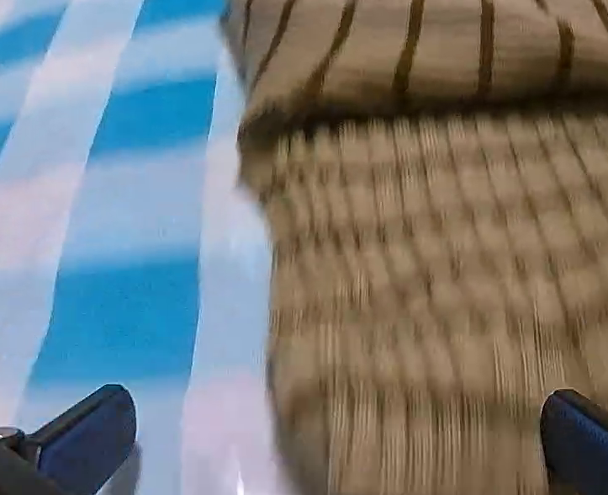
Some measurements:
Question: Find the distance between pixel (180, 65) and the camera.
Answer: It's roughly 300 millimetres from the lens.

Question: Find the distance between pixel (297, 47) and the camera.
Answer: It's roughly 238 millimetres from the lens.

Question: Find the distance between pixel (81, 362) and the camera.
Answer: It's roughly 188 millimetres from the lens.

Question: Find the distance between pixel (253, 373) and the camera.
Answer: It's roughly 177 millimetres from the lens.

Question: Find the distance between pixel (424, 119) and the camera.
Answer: It's roughly 229 millimetres from the lens.

